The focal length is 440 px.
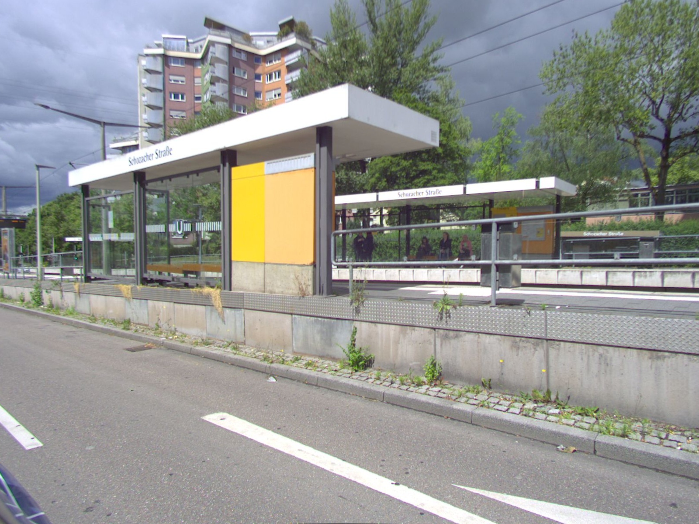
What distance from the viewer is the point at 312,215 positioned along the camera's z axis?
6.15 metres

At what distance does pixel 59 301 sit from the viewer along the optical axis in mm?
13664

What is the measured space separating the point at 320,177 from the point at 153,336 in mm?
4907

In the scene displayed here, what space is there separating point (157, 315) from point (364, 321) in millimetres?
5571

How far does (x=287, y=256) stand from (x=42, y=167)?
1385 cm

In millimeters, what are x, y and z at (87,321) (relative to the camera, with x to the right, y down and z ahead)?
(-6653, 1459, 11002)

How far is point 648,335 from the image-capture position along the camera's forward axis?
3.53 metres

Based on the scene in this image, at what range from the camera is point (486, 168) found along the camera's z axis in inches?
2388

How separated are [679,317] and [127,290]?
10295 mm

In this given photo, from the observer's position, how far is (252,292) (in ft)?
23.2

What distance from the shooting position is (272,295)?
6671 mm

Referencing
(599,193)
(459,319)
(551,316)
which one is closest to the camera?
(551,316)

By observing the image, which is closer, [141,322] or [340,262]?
[340,262]

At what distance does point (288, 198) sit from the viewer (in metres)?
6.47

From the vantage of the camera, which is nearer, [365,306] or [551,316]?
[551,316]

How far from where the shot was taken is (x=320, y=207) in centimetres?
605

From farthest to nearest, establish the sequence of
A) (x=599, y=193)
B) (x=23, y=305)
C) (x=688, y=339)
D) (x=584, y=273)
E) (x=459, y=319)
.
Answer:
(x=599, y=193) > (x=23, y=305) > (x=584, y=273) > (x=459, y=319) > (x=688, y=339)

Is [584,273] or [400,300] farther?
[584,273]

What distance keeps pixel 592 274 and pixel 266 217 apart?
30.4 ft

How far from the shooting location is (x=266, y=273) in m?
6.85

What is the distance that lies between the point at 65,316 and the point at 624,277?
15.1 metres

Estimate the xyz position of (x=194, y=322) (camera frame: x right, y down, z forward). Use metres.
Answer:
(-2.94, 1.12, 8.23)

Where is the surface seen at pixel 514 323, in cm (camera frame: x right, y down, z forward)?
(160, 58, 425)
